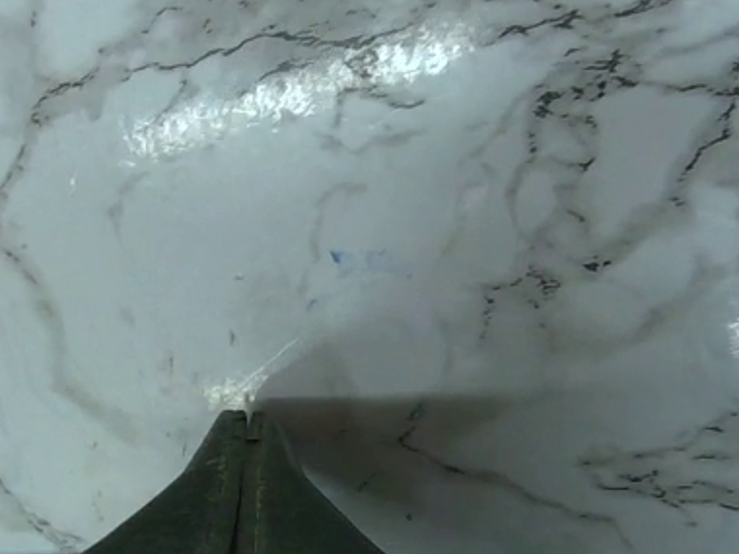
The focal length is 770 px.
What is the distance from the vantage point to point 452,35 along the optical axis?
0.12 meters

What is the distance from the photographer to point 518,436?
0.13 m

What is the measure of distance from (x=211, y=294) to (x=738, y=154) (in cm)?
9.1

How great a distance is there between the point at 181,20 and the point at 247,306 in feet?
0.17

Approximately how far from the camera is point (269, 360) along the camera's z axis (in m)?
0.15

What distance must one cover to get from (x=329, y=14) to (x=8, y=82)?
72 mm

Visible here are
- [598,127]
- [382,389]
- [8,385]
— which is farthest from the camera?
[8,385]

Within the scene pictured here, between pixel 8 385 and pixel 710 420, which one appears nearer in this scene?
pixel 710 420

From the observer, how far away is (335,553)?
0.08 metres

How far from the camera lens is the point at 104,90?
0.479 feet

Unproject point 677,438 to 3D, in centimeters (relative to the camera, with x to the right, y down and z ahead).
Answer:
(4.8, 2.6, 12.5)

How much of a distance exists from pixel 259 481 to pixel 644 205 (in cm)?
7.0

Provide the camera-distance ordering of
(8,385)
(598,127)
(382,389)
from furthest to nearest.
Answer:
(8,385) > (382,389) > (598,127)

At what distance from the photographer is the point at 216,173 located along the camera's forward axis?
142 millimetres

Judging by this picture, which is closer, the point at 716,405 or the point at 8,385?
the point at 716,405

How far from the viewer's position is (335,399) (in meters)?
0.14

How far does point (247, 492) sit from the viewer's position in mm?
99

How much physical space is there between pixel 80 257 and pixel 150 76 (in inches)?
1.63

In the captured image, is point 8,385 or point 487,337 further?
point 8,385

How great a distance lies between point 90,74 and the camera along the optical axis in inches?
5.76

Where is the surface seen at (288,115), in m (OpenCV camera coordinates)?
(-0.014, -0.028, 0.135)

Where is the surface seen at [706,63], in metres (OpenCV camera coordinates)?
(0.046, -0.029, 0.113)
